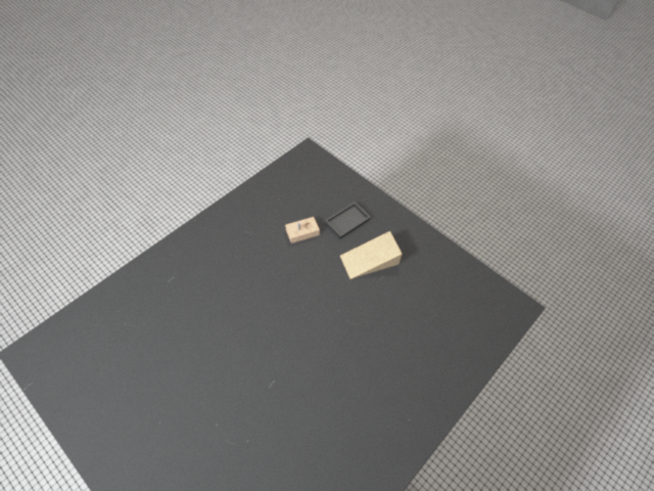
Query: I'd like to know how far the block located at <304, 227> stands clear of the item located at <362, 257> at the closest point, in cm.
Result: Approximately 8.4 centimetres.
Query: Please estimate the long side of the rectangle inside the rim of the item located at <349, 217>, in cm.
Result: Approximately 9.6 centimetres.
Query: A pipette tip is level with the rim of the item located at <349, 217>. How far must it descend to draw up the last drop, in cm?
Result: Approximately 0.8 centimetres.
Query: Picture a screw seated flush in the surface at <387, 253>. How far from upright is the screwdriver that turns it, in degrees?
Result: Approximately 20 deg.
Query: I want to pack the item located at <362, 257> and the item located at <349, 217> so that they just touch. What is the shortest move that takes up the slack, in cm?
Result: Approximately 4.8 centimetres.
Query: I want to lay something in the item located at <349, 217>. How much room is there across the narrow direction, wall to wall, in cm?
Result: Approximately 5.6 centimetres.
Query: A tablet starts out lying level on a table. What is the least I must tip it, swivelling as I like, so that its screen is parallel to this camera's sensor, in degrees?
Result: Approximately 34 deg.
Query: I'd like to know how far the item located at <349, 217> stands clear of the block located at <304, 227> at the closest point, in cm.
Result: Approximately 2.7 centimetres.
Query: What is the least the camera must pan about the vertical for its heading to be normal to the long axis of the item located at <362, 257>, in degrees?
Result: Approximately 20 deg.
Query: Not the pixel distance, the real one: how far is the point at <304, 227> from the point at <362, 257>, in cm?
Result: Approximately 17.2 centimetres.
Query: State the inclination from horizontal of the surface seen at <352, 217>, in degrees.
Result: Approximately 1 deg.
